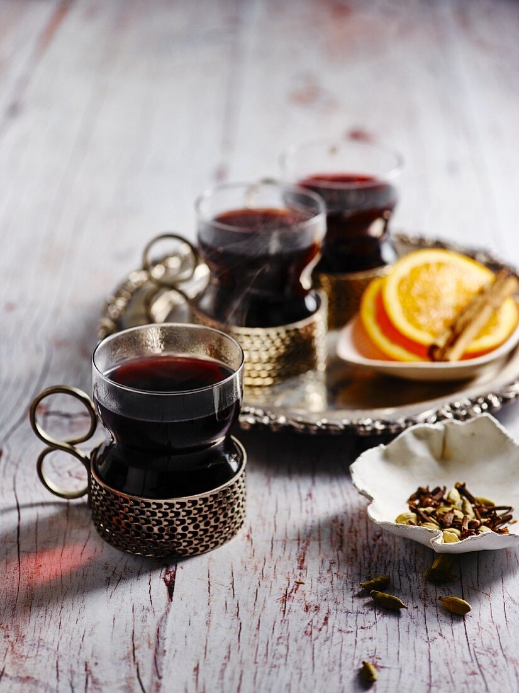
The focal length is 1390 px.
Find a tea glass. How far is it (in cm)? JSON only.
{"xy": [161, 442], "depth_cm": 62.5}
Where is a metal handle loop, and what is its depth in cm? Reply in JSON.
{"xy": [63, 443], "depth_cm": 65.3}
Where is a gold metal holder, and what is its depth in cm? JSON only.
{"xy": [144, 512], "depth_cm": 63.1}
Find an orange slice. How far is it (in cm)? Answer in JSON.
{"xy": [384, 326], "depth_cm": 78.9}
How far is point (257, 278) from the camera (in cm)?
76.5
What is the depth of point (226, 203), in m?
0.81
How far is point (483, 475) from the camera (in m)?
0.68
